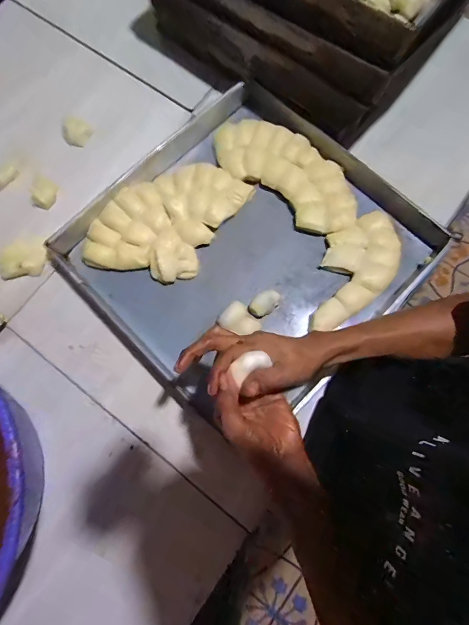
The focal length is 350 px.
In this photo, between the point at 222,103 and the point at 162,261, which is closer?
the point at 162,261

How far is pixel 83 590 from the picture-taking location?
56.0 centimetres

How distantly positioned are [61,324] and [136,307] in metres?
0.136

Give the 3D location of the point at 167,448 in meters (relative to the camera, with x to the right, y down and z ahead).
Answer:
(-0.100, 0.202, 0.511)

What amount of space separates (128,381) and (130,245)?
22.2cm

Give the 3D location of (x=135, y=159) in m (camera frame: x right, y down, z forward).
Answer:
(-0.220, -0.338, 0.766)

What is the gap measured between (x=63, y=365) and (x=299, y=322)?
385 millimetres

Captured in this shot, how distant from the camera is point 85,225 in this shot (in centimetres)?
58.1

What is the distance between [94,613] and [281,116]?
88.8 centimetres

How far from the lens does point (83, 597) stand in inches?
21.84

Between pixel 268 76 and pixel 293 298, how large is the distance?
378 millimetres

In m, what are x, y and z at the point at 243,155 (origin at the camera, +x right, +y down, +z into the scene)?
(0.016, -0.278, 0.610)

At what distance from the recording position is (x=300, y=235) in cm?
58.6

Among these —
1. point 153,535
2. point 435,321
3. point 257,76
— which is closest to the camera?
point 435,321

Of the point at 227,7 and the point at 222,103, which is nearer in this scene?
the point at 227,7

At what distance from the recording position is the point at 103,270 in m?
0.571

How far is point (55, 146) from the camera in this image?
2.436 ft

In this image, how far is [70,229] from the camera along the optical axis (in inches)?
22.66

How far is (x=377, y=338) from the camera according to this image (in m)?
0.405

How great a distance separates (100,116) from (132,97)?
81 mm

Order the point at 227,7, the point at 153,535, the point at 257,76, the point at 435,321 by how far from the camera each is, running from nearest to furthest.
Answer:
the point at 435,321
the point at 153,535
the point at 227,7
the point at 257,76

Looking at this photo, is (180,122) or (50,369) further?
(180,122)

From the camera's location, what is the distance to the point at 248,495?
50.1cm
